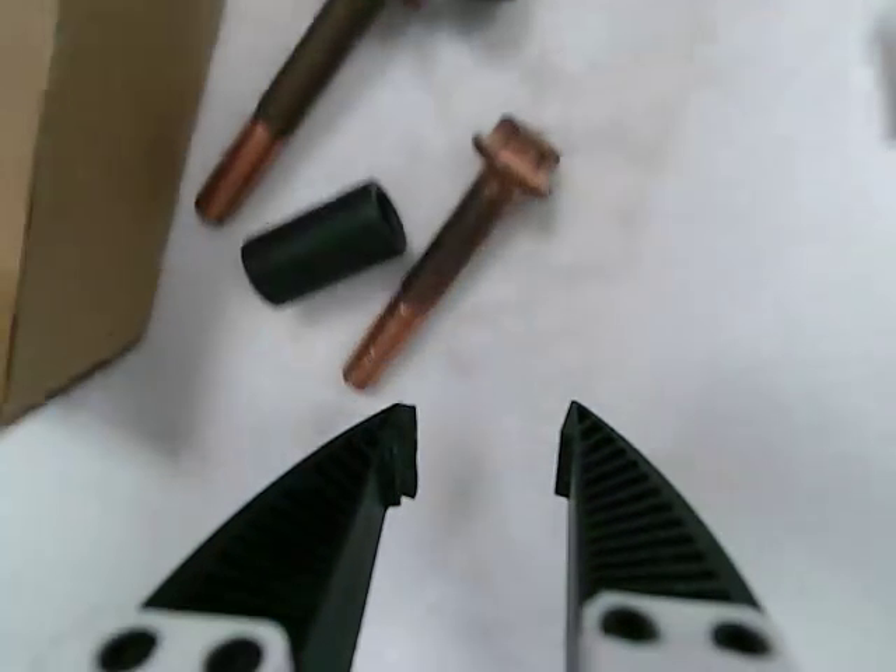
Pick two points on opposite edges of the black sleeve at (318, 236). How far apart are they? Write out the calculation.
Physical size ≈ 1.7 cm
Opposite edges: (308, 212), (338, 281)
Size in pixels = sqrt((338 - 308)^2 + (281 - 212)^2) = 75 px
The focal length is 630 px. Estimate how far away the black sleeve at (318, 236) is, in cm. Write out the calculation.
Depth = focal length * physical size / size in pixels = 630 * 1.7 / 75 = 14.3 cm
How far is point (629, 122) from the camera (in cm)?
14.3
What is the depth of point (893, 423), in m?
0.158
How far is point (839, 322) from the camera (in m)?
0.152
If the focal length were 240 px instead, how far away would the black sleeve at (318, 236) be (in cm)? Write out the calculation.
Depth = focal length * physical size / size in pixels = 240 * 1.7 / 75 = 5.4 cm
